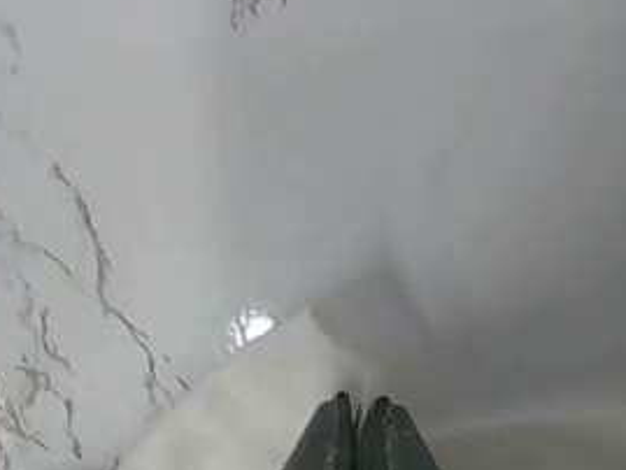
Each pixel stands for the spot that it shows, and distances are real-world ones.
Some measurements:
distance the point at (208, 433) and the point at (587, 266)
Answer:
~7.5 cm
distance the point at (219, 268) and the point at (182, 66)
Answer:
~3.8 cm
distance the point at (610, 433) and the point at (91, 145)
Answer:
~10.9 cm
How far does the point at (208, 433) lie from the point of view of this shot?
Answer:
~16.9 cm
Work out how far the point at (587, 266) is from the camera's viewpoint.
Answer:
~15.2 cm
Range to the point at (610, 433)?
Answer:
~15.0 cm
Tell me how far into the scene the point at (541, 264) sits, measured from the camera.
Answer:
~15.4 cm
